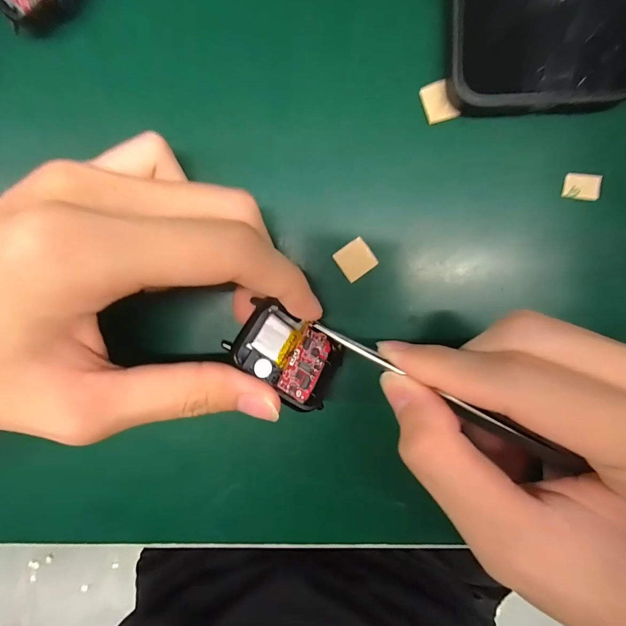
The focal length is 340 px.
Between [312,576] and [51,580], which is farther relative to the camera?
[51,580]

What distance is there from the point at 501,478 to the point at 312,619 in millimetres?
249

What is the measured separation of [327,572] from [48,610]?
47.02 inches

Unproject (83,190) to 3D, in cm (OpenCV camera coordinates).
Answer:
(-6.6, -3.5, 9.7)

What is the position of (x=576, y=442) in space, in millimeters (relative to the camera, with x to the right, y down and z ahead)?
(73, 36, 94)

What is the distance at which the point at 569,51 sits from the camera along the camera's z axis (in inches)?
9.44

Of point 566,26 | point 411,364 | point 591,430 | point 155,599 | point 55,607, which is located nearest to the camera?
point 591,430

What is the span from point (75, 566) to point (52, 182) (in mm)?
1335

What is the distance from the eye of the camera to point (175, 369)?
0.389 feet

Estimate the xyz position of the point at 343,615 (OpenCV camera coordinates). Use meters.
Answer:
(0.024, 0.240, 0.268)

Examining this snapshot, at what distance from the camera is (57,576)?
0.964 metres

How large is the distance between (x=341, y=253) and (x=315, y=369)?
5.3 centimetres

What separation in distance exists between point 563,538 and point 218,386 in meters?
0.115

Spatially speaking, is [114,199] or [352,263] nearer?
[114,199]

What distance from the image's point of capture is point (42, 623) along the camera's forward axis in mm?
959

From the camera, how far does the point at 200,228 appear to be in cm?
9.9

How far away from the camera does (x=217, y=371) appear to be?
12.1cm

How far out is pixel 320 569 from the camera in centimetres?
29.0

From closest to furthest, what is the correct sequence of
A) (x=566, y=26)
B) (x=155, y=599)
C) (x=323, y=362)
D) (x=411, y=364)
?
(x=411, y=364)
(x=323, y=362)
(x=566, y=26)
(x=155, y=599)

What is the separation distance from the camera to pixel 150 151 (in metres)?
0.131

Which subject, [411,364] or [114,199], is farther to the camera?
[411,364]

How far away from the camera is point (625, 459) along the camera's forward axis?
0.086 metres

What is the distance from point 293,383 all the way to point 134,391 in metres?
0.058
